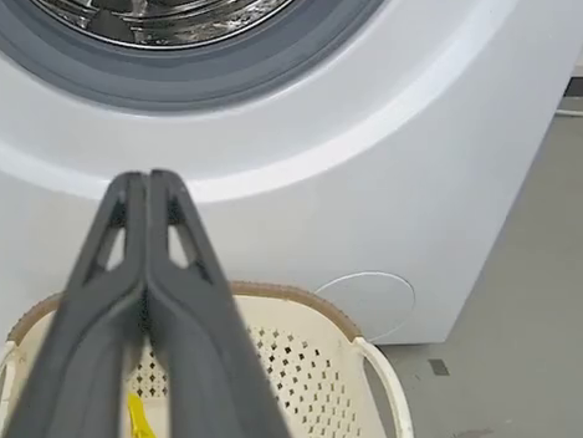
Input: Give me the range from the camera to the point at (518, 123).
Output: 51.4 cm.
Input: Could you estimate how far the point at (428, 42) is from the camera?
Output: 47.0 cm.
Input: Please tell me the depth of the point at (450, 86) as seen from the camera.
Output: 47.5 cm.
Input: Check whether the point at (387, 166) lies at a greater depth than the point at (512, 275). Yes or no?
Output: No.
Input: Of the point at (547, 300) and the point at (392, 0), which is a longer way from the camera?
Output: The point at (547, 300).
